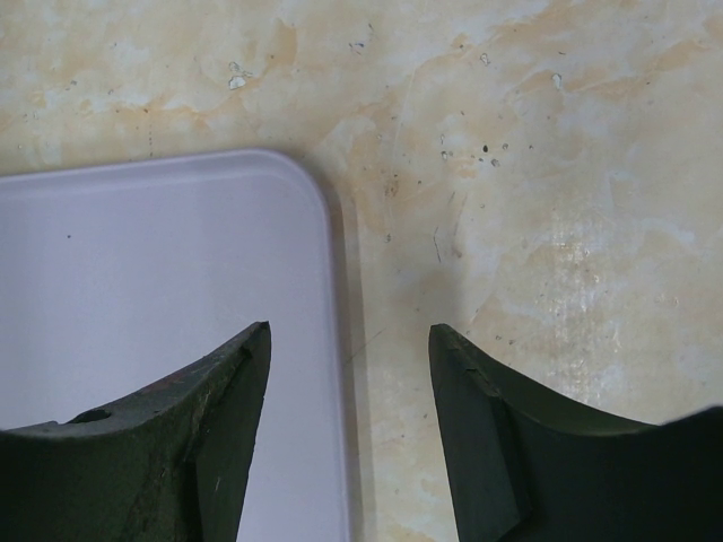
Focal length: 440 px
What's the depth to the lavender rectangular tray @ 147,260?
I'd estimate 218 mm.
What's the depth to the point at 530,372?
I'd estimate 187 mm.
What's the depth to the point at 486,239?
I'd estimate 186 mm.
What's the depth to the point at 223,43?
I'd estimate 202 mm.
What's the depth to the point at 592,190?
I'd estimate 176 mm.
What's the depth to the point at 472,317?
I'd estimate 190 mm.
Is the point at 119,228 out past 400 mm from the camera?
Nope.
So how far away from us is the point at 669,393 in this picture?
Approximately 177 mm.
